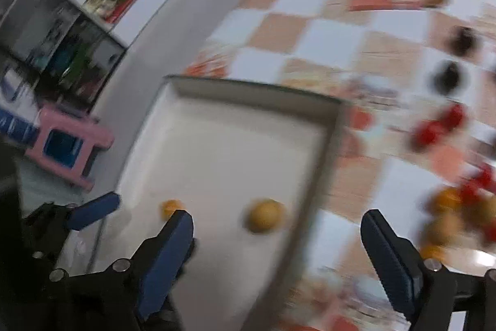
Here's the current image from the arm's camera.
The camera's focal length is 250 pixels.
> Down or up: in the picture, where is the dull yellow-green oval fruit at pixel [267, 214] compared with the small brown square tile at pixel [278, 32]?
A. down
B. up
A
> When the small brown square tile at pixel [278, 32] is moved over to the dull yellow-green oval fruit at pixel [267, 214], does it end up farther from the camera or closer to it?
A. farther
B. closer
B
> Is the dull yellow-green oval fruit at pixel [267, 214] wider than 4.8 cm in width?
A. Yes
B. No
B
